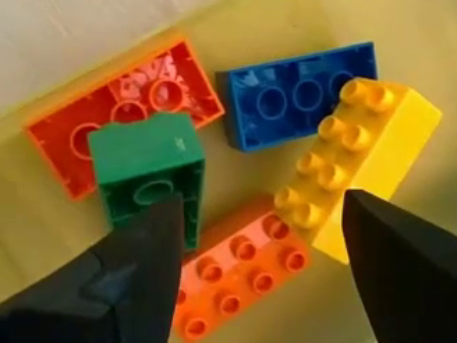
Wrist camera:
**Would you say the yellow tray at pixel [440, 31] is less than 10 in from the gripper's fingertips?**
yes

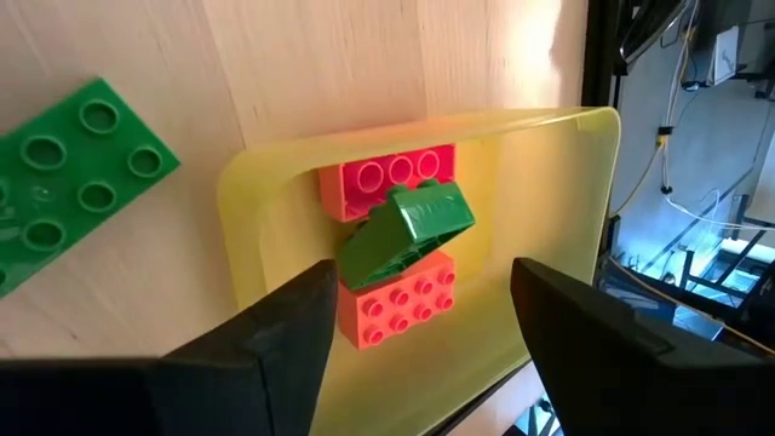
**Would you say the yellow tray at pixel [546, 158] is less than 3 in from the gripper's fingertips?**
no

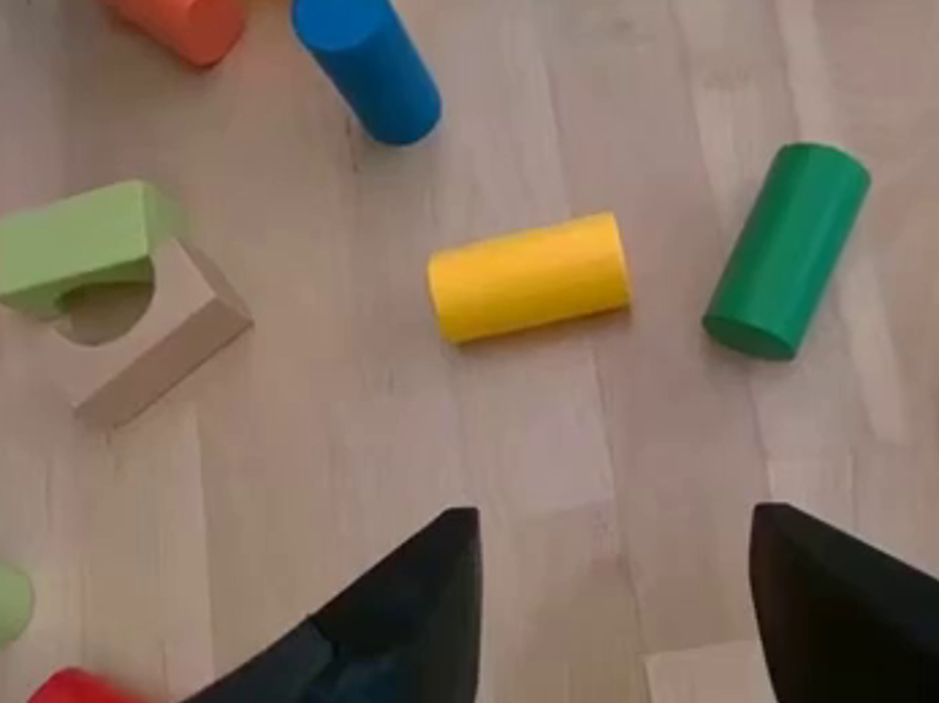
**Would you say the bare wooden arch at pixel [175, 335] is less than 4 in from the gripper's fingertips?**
no

